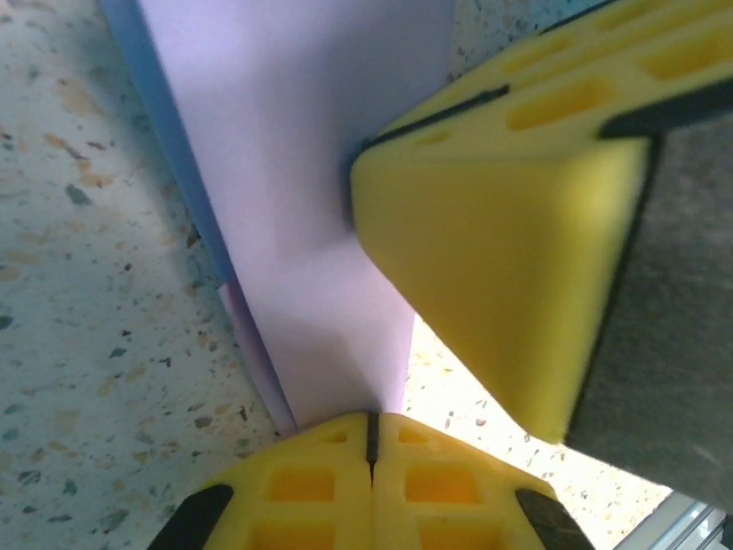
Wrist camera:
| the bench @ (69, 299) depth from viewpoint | 6 centimeters |
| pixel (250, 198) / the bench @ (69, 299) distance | 3 centimeters |
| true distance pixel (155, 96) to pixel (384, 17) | 3 centimeters |
